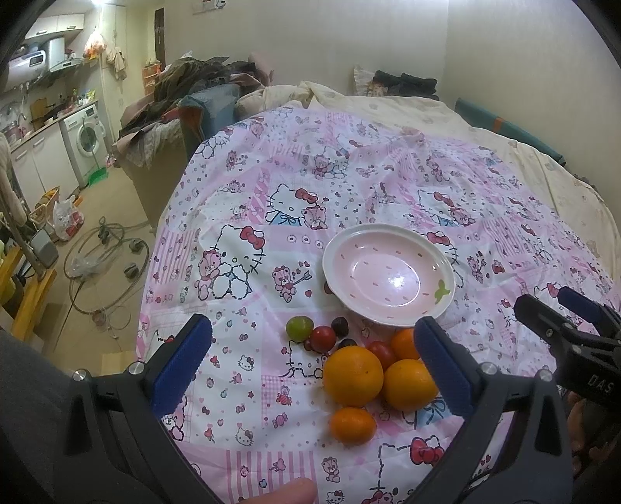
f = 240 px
Point (177, 90) is at a depth of 65.1 centimetres.
Straight-line distance, point (175, 213) to point (267, 420): 36.8 centimetres.
Point (368, 396) and point (510, 270) sit about 37.1 centimetres from each other.
Point (510, 270) has a depth from the camera of 33.9 centimetres.
In this image, the depth of point (368, 396) is roughly 18.8 centimetres.
Point (267, 420) lies at roughly 18.1 centimetres from the camera.
A string stretched from point (186, 79) to point (258, 242) would measure 78.7 centimetres.
Measured from the camera, point (186, 79) is 63.3 centimetres away.
